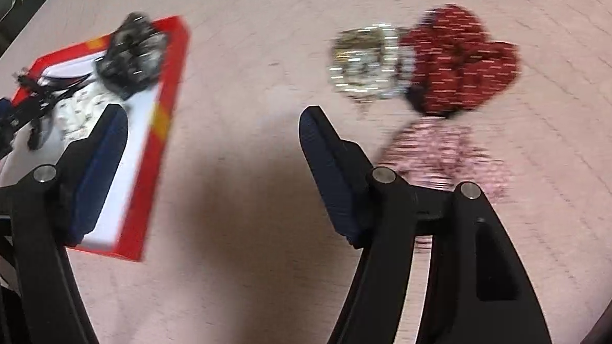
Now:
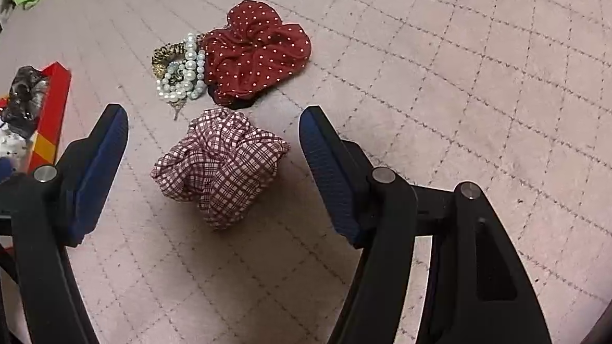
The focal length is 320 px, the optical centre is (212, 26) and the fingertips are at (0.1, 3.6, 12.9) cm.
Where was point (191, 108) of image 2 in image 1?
[384, 108]
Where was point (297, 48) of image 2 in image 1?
[508, 69]
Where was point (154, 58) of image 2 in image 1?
[339, 41]
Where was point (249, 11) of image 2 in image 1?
[459, 17]
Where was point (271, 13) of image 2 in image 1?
[480, 25]
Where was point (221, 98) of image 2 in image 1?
[435, 105]
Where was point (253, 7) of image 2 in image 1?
[463, 14]
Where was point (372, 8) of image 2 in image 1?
[549, 45]
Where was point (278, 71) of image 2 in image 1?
[489, 88]
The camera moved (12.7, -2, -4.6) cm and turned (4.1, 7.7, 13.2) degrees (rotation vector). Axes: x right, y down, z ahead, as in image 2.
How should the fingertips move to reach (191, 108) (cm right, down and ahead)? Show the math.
Same point in image 1: (384, 108)
Lens distortion: too large to triangulate
Estimated depth ≈ 26.3 cm
Right of the camera ≈ -1.8 cm
Down from the camera ≈ 6.9 cm
Offset = (right, down, depth) − fingertips = (-1.8, 6.9, 26.3) − (0.1, 3.6, 12.9) = (-1.9, 3.3, 13.4) cm
Between the fingers? no
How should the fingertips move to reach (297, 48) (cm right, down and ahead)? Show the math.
Same point in image 1: (508, 69)
Lens distortion: too large to triangulate
Estimated depth ≈ 21.3 cm
Right of the camera = (x − centre x) × depth / focal length = (297 − 212) × 21.3 / 320 = 5.7 cm
Down from the camera = (y − centre y) × depth / focal length = (48 − 26) × 21.3 / 320 = 1.5 cm
Offset = (right, down, depth) − fingertips = (5.7, 1.5, 21.3) − (0.1, 3.6, 12.9) = (5.6, -2.1, 8.4) cm
Between the fingers? no
